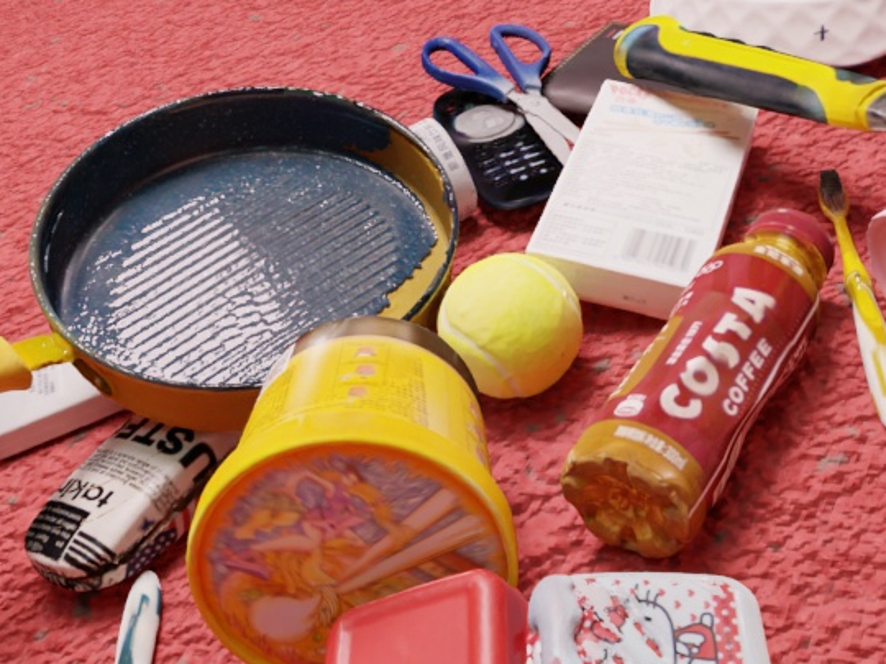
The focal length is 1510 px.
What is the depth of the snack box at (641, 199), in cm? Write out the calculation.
Edge pixels: (690, 96), (597, 304)
Physical size ≈ 11.3 cm
Size in pixels = √((690 - 597)² + (304 - 96)²) = 228 px
Distance from the camera = focal length · physical size / size in pixels = 1510 · 11.3 / 228 = 74.8 cm
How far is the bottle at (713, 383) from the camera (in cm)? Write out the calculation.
Edge pixels: (816, 218), (601, 541)
Physical size ≈ 16.1 cm
Size in pixels = √((816 - 601)² + (541 - 218)²) = 388 px
Distance from the camera = focal length · physical size / size in pixels = 1510 · 16.1 / 388 = 62.7 cm
